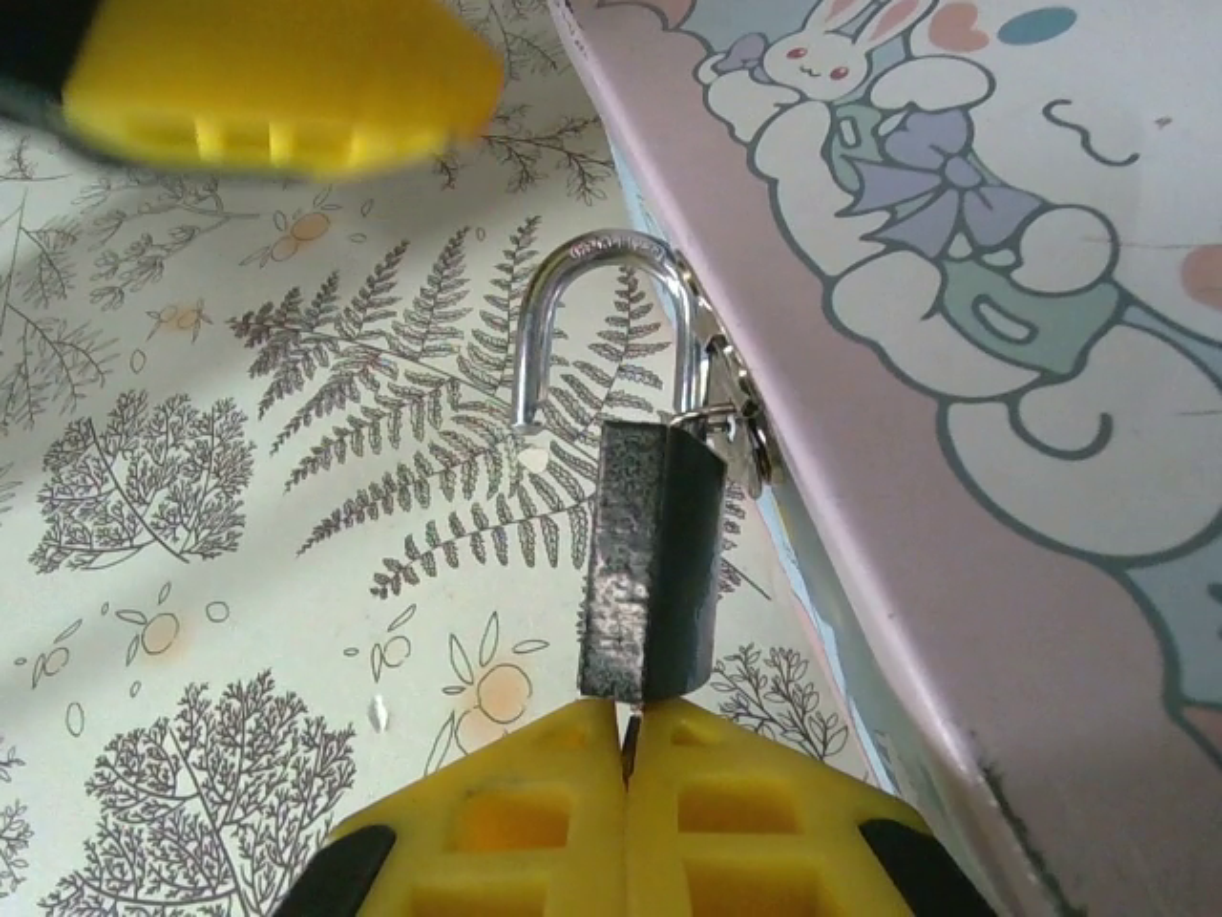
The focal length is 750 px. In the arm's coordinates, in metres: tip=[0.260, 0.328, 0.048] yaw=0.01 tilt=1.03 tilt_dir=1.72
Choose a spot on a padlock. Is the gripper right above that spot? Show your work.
Padlock: pixel (650, 564)
Where the gripper would land: (626, 742)
Error right in the image ≈ 0.007 m
Error up in the image ≈ 0.014 m
Image right, in the arm's axes = (cos(yaw), sin(yaw)) = (cos(0.01), sin(0.01)) = (1.000, 0.010)
Image up, in the arm's axes = (-sin(yaw), cos(yaw)) = (-0.010, 1.000)
Move = error right · image right + error up · image up = 0.007 · (1.000, 0.010) + 0.014 · (-0.010, 1.000) = (0.007, 0.014) m
New position = tip + move = (0.260, 0.328) + (0.007, 0.014) = (0.267, 0.342) m
Distance to move = √(0.007² + 0.014²) = 0.016 m
Lined up (within 0.02 m)? 0.016 < 0.02, so yes
